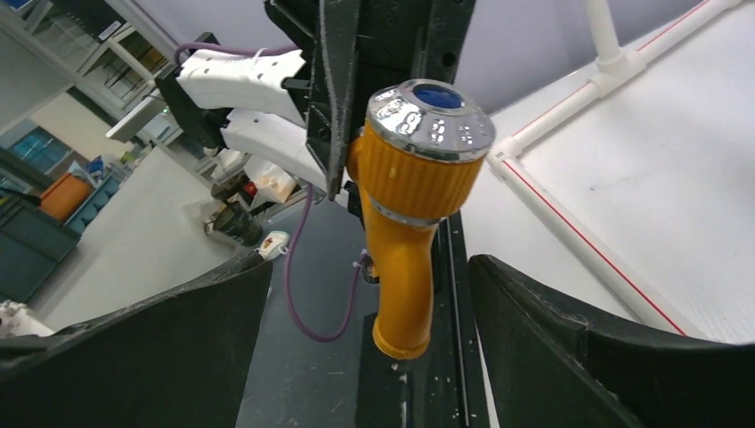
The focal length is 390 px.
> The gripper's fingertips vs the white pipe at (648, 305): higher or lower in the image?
higher
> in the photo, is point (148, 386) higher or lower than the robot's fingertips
lower
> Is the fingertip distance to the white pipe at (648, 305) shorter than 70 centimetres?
yes
